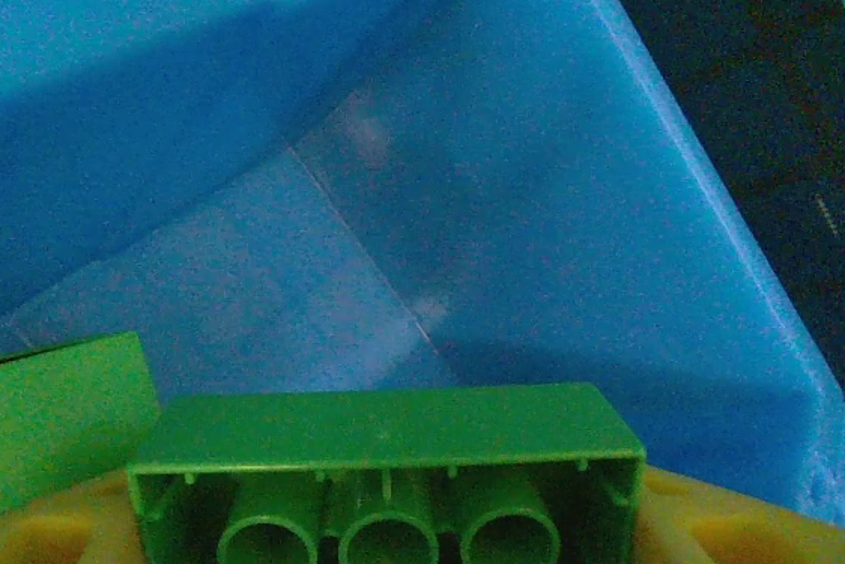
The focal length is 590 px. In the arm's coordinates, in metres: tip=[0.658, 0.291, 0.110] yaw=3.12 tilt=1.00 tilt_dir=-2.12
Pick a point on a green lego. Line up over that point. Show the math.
Green lego: pixel (459, 507)
Spot straight below the gripper: (391, 492)
Gap right in the picture ≈ -0.003 m
Gap up in the picture ≈ -0.002 m
Picture right, in the arm's axes = (cos(yaw), sin(yaw)) = (cos(3.12), sin(3.12)) = (-1.000, 0.022)
Picture up, in the arm's axes = (-sin(yaw), cos(yaw)) = (-0.022, -1.000)
Move = gap right × picture right + gap up × picture up = -0.003 × (-1.000, 0.022) + (-0.002) × (-0.022, -1.000) = (0.003, 0.002) m
New position = tip + move = (0.658, 0.291) + (0.003, 0.002) = (0.661, 0.293) m
Length of the move = √(0.003² + 0.002²) = 0.004 m
Lined up already (within 0.02 m)? 0.004 < 0.02, so yes
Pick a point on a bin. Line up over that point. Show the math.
Bin: pixel (331, 148)
Spot straight below the gripper: (391, 492)
Gap right in the picture ≈ 0.025 m (measured in the arm's xy plane; from this camera angle, the point appears left of the landing spot)
Gap up in the picture ≈ 0.104 m
Picture right, in the arm's axes = (cos(yaw), sin(yaw)) = (cos(3.12), sin(3.12)) = (-1.000, 0.022)
Picture up, in the arm's axes = (-sin(yaw), cos(yaw)) = (-0.022, -1.000)
Move = gap right × picture right + gap up × picture up = 0.025 × (-1.000, 0.022) + 0.104 × (-0.022, -1.000) = (-0.027, -0.103) m
New position = tip + move = (0.658, 0.291) + (-0.027, -0.103) = (0.631, 0.188) m
Length of the move = √((-0.027)² + (-0.103)²) = 0.106 m
Lined up already (within 0.02 m)? 0.106 ≥ 0.02, so no
